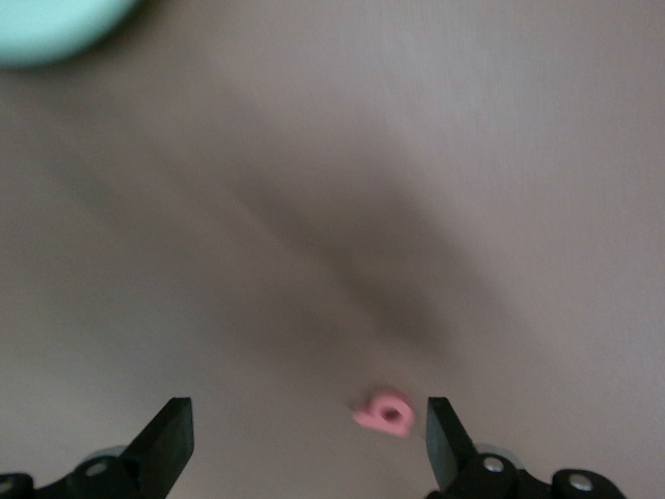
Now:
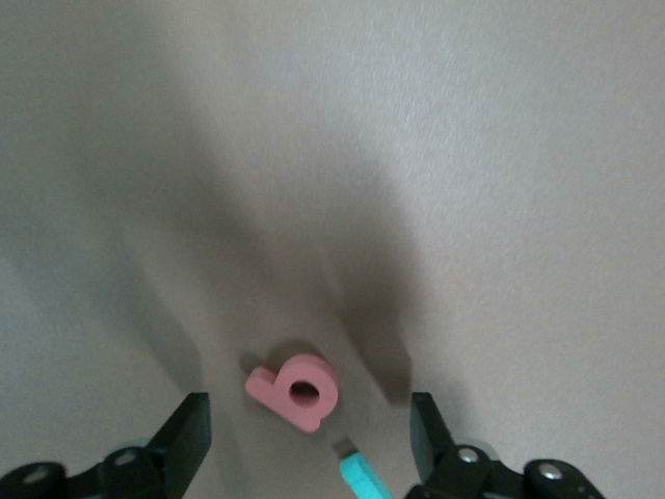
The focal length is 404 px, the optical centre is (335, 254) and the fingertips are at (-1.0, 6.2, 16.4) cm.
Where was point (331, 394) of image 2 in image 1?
[406, 414]
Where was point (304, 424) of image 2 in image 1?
[398, 434]
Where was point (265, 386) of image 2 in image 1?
[365, 415]
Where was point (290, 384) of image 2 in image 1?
[378, 412]
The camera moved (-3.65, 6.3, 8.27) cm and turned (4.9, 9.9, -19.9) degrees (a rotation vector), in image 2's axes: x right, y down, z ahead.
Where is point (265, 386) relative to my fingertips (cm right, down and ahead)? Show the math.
Same point in image 1: (365, 415)
Lens distortion: small
Without the rotation = (365, 415) rotated by (-4.9, -9.9, 19.9) degrees = (230, 447)
Parallax in y = 447 - 386 = 61 px
Pixels from centre = 447 - 254 = 193 px
Depth = (focal length * move down - pixels from centre * move ahead) / parallax = (404 * 6.3 - 193 * 8.27) / 61 = (2545.2 - 1596.11) / 61 = 949.09 / 61 = 15.6 cm
Right of the camera = (x - centre x) * depth / focal length = (265 - 335) * 15.6 / 404 = -2.7 cm
Down from the camera = (y - centre y) * depth / focal length = (386 - 254) * 15.6 / 404 = 5.1 cm
Offset = (right, down, depth) - fingertips = (-2.7, 5.1, 15.6) - (-1.0, 6.2, 16.4) = (-1.7, -1.1, -0.8) cm
Would closing now pinch that exact spot? maybe
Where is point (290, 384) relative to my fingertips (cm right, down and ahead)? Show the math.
Same point in image 1: (378, 412)
Lens distortion: small
Without the rotation = (378, 412) rotated by (-4.9, -9.9, 19.9) degrees = (244, 447)
Parallax in y = 447 - 384 = 63 px
Pixels from centre = 447 - 254 = 193 px
Depth = (focal length * move down - pixels from centre * move ahead) / parallax = (404 * 6.3 - 193 * 8.27) / 63 = (2545.2 - 1596.11) / 63 = 949.09 / 63 = 15.1 cm
Right of the camera = (x - centre x) * depth / focal length = (290 - 335) * 15.1 / 404 = -1.7 cm
Down from the camera = (y - centre y) * depth / focal length = (384 - 254) * 15.1 / 404 = 4.9 cm
Offset = (right, down, depth) - fingertips = (-1.7, 4.9, 15.1) - (-1.0, 6.2, 16.4) = (-0.7, -1.3, -1.3) cm
Would closing now pinch that exact spot? maybe
